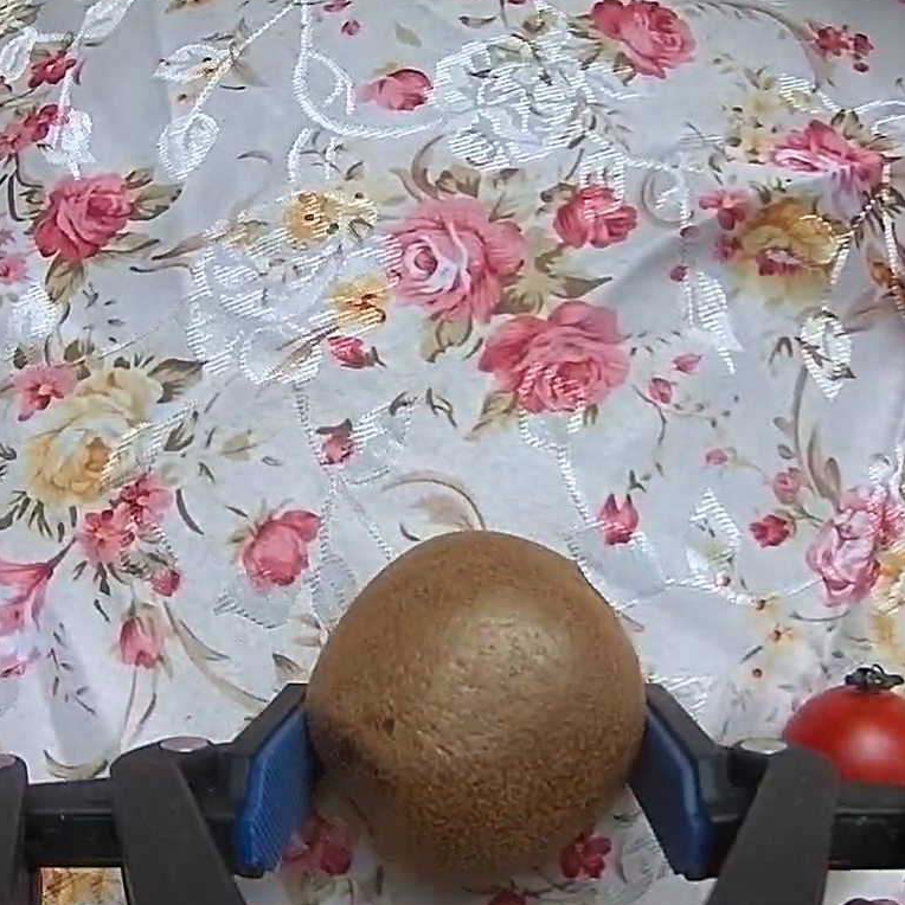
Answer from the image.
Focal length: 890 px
- What's the grasp width for the brown kiwi seen at (474, 697)? Roughly is fine.
- My estimate is 5 centimetres.
- Range to the brown kiwi seen at (474, 697)? Roughly is fine.
- Its depth is about 12 centimetres.
- Measure how far the brown kiwi seen at (474, 697) and the floral cloth seen at (92, 193) are from each other. Roughly is fine.
- Around 14 centimetres, point to point.
